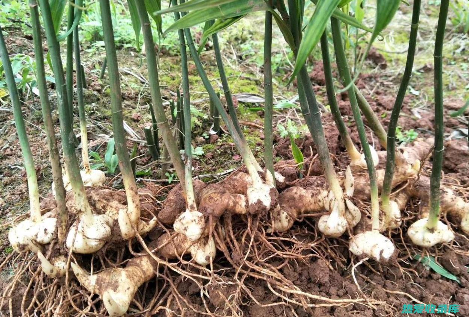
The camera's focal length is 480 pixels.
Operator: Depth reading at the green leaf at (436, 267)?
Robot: about 444 millimeters
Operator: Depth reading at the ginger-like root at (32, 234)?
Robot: about 403 millimeters
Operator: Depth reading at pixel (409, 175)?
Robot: about 474 millimeters
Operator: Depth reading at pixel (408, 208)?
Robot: about 486 millimeters
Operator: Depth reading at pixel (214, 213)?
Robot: about 414 millimeters
